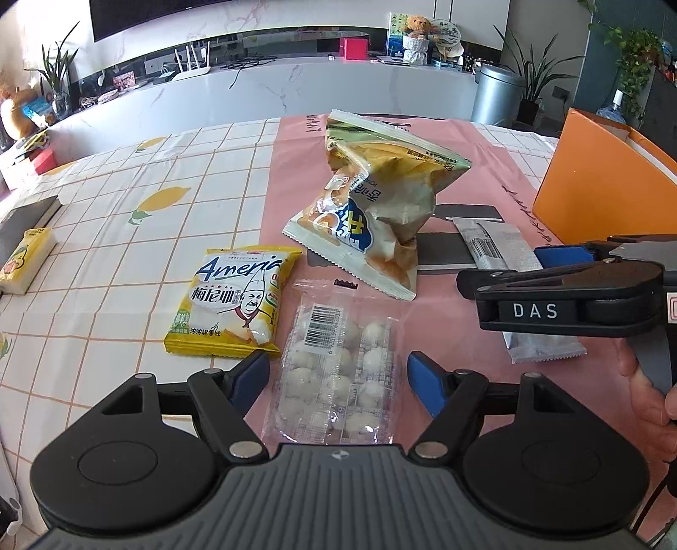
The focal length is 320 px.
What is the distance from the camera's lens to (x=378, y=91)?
1389 mm

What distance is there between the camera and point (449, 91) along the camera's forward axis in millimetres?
1398

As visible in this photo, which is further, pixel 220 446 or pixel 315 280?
pixel 315 280

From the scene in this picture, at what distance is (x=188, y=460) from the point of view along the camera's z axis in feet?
0.170

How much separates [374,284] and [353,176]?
69 mm

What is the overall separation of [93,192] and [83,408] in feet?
0.939

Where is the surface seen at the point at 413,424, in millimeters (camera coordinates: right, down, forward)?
(36, 69, 140)

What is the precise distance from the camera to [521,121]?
1.560 m

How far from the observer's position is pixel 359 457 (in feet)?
0.190

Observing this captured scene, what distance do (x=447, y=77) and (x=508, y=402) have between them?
1.763 meters

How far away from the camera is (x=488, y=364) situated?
0.164 meters

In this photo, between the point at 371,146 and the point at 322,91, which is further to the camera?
the point at 322,91

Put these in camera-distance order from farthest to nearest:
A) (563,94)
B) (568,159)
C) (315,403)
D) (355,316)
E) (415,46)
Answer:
(563,94), (415,46), (568,159), (355,316), (315,403)

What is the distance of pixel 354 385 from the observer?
0.478ft

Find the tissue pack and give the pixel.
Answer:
[26, 260]

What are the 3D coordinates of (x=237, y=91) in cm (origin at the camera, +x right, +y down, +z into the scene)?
(-50.8, -94.6, 128.7)

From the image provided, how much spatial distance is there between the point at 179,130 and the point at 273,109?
515 millimetres

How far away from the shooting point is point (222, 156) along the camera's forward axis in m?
0.322
